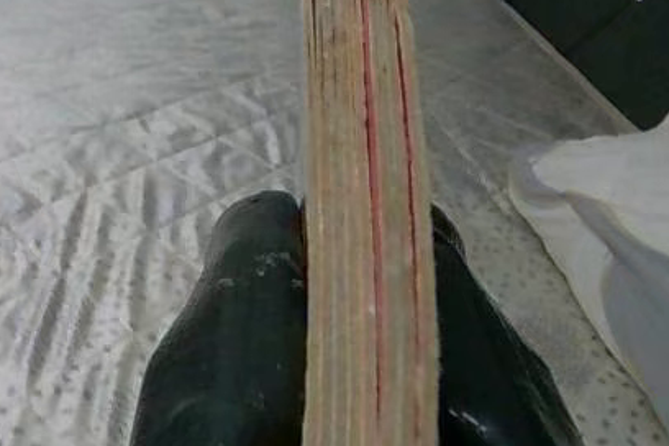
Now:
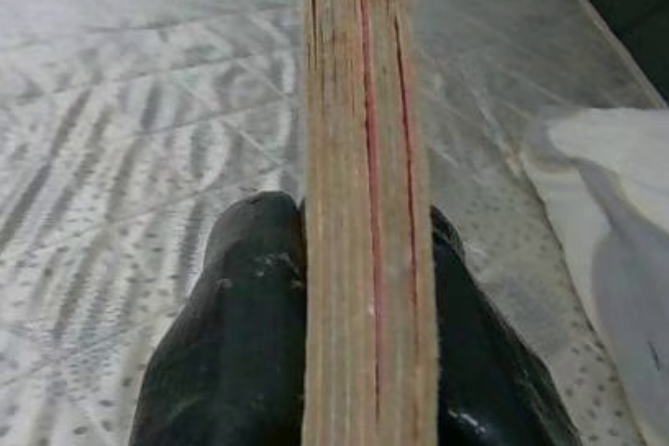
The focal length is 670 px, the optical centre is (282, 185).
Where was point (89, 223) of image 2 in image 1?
[116, 335]
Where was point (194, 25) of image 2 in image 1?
[171, 108]
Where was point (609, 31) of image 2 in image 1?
[557, 53]
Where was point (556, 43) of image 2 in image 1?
[512, 72]
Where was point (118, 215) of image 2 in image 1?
[143, 321]
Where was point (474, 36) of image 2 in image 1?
[436, 78]
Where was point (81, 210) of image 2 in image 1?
[105, 322]
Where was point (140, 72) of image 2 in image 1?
[130, 167]
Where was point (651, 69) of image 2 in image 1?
[604, 86]
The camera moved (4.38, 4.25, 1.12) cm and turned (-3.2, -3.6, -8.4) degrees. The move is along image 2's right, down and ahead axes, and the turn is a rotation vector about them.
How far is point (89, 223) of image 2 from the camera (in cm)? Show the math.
In image 1: (116, 335)
Lens distortion: small
Without the rotation = (116, 335) rotated by (3.2, 3.6, 8.4) degrees = (144, 272)
Shift in x = 144 − 89 = 55 px
Pixels from centre = 144 − 282 = -138 px
Depth = (focal length × move right − pixels from centre × move ahead) / shift = (670 × 4.38 − (-138) × 1.12) / 55 = (2934.6 − (-154.56)) / 55 = 3089.16 / 55 = 56.2 cm
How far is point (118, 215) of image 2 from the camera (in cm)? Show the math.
In image 1: (143, 321)
Lens distortion: small
Without the rotation = (143, 321) rotated by (3.2, 3.6, 8.4) degrees = (172, 263)
Shift in x = 172 − 118 = 54 px
Pixels from centre = 172 − 282 = -110 px
Depth = (focal length × move right − pixels from centre × move ahead) / shift = (670 × 4.38 − (-110) × 1.12) / 54 = (2934.6 − (-123.2)) / 54 = 3057.8 / 54 = 56.6 cm
